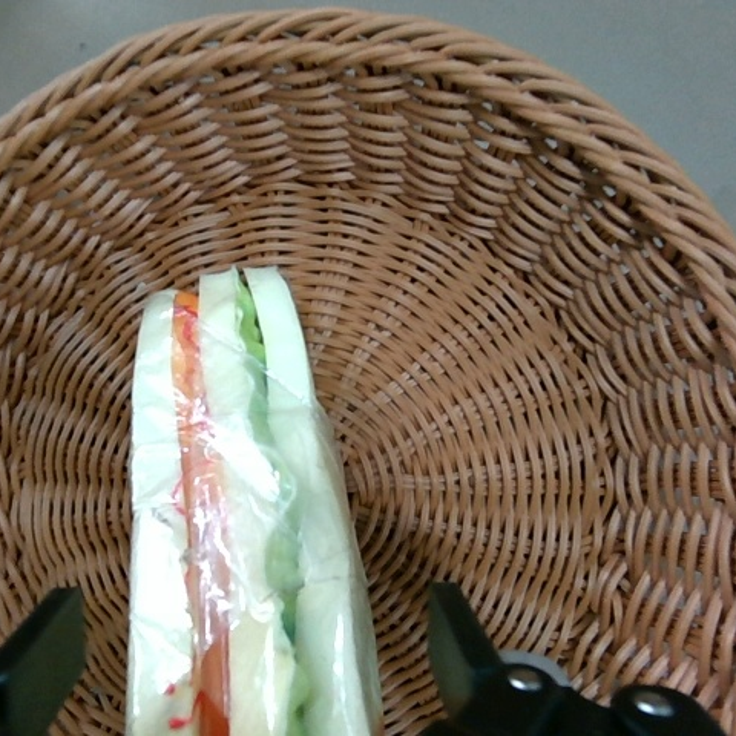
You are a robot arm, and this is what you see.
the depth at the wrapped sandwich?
About 0.117 meters
